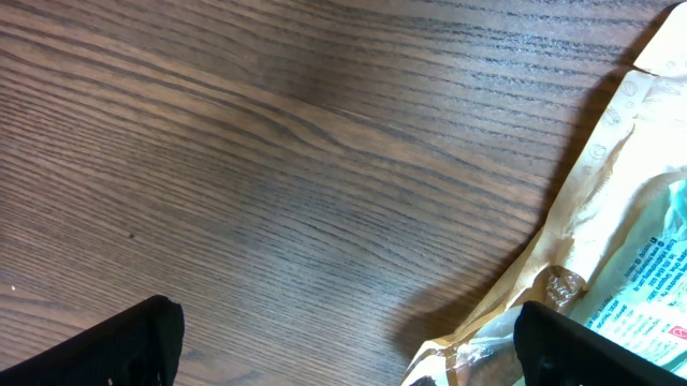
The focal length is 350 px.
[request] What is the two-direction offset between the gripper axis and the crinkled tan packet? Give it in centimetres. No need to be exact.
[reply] Go 11 centimetres to the right and 2 centimetres up.
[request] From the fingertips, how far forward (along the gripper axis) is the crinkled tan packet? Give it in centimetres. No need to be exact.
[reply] That'd be 6 centimetres.
